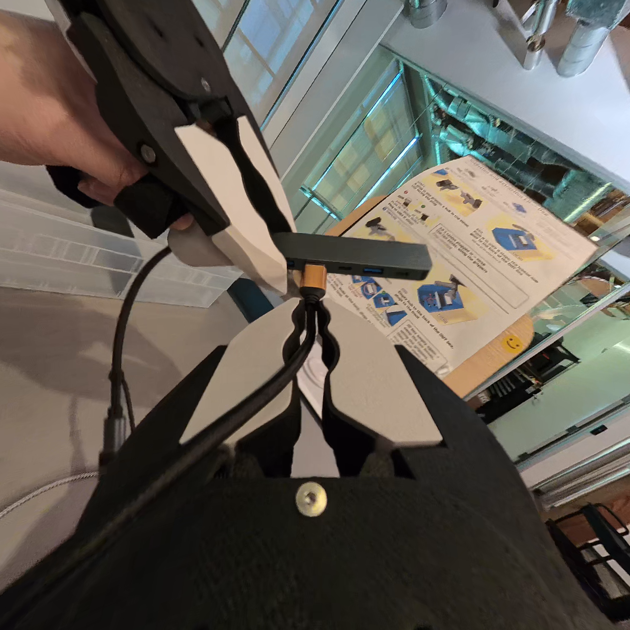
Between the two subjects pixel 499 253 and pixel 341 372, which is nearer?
pixel 341 372

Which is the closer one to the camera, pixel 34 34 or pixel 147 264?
pixel 34 34

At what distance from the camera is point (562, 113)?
2.05 m

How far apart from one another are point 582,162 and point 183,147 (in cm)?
307.3

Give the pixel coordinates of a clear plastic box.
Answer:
[85, 252]

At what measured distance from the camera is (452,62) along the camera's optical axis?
2.40 meters

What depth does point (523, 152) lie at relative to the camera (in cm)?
292.6

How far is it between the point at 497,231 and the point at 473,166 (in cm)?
18.1

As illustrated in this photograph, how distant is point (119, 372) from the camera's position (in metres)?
0.23

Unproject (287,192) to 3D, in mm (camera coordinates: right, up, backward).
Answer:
(-367, 1623, -3501)

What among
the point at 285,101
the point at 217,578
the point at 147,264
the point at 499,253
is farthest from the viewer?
the point at 285,101

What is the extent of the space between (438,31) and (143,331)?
367.0 cm

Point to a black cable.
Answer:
[300, 351]

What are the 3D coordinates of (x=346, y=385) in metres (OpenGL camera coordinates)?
(0.009, -0.021, -0.080)

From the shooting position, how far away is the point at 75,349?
26.6 centimetres

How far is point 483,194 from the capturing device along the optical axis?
1.525 ft

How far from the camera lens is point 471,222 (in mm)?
431

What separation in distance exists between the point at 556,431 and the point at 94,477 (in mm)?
4518

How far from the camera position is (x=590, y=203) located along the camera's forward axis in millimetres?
3069
